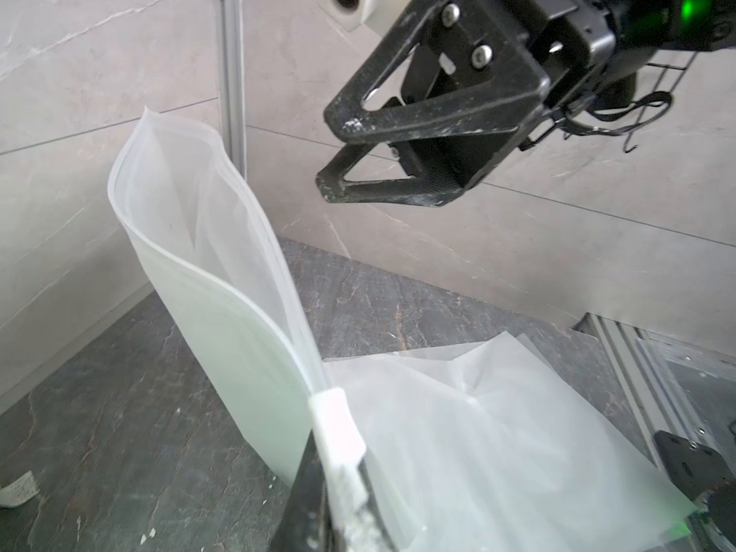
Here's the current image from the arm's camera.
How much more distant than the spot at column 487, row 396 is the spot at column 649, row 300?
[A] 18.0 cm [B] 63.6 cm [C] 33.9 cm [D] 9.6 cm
A

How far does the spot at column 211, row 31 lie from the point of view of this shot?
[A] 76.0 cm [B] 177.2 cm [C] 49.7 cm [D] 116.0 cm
C

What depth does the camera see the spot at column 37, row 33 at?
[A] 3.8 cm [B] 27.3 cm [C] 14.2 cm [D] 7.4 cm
B

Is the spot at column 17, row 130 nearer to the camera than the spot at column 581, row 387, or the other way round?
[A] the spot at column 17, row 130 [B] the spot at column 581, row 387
A

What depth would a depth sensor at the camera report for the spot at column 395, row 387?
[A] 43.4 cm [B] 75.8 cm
A

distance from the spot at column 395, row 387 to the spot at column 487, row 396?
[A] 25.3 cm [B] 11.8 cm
B

